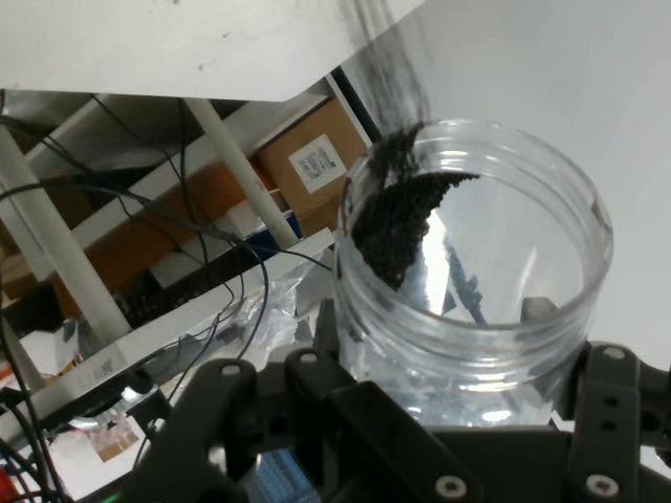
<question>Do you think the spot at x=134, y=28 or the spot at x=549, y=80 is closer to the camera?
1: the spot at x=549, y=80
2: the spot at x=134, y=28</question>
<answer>2</answer>
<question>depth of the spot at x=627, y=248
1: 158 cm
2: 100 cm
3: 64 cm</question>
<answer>2</answer>
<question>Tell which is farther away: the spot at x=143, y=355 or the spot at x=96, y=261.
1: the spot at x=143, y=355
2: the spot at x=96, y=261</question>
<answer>2</answer>
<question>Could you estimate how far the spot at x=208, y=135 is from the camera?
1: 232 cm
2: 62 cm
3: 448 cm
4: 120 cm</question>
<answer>4</answer>
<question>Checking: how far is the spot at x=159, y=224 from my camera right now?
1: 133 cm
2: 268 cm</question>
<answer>1</answer>
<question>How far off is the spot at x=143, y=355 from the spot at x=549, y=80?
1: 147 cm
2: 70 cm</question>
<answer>2</answer>
